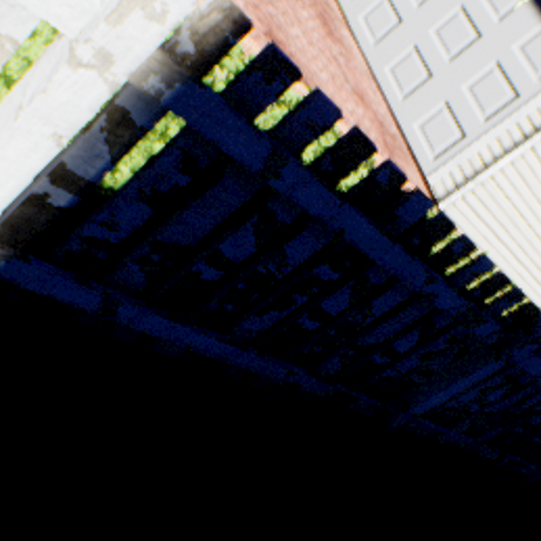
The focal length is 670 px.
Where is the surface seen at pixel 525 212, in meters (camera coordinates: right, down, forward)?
(4.15, -0.87, 10.85)

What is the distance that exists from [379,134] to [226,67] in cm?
441

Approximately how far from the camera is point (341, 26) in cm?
1310

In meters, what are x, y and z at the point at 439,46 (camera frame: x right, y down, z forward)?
(2.87, -3.57, 11.80)

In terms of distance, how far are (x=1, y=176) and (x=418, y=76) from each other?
35.7ft

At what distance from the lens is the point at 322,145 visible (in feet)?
23.3

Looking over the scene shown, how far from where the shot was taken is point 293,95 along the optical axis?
732 centimetres

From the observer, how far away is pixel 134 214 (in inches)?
88.0

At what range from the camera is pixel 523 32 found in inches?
425

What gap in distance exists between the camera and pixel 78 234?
7.38ft

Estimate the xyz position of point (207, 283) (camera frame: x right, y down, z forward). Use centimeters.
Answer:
(-22, 7, 258)

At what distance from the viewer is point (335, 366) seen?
331cm

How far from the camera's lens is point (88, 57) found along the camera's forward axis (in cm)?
172

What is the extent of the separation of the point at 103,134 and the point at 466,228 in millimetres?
9539

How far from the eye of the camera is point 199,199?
2254 millimetres
